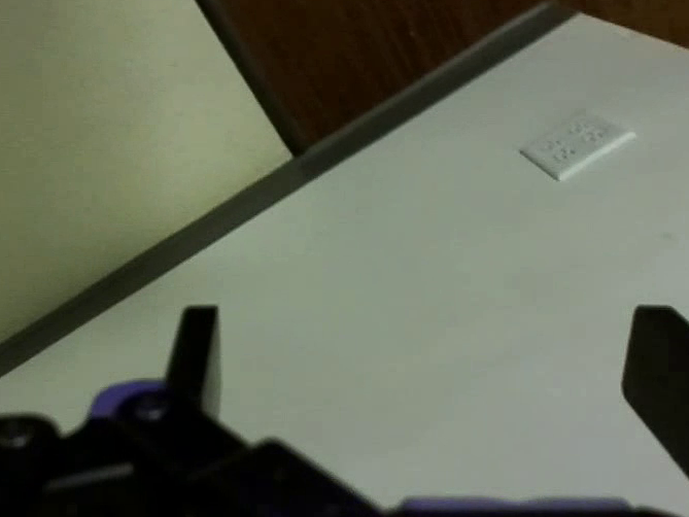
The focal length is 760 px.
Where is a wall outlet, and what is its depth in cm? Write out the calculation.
Position in the image: (577, 144)
Opposite edges: (537, 167), (611, 122)
Size in the image = √((611 - 537)² + (167 - 122)²) = 87 px
Physical size ≈ 12.1 cm
Depth = focal length · physical size / size in the image = 760 · 12.1 / 87 = 105.7 cm
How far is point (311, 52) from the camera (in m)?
1.455
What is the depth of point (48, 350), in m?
1.390
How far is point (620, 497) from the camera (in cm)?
66.1
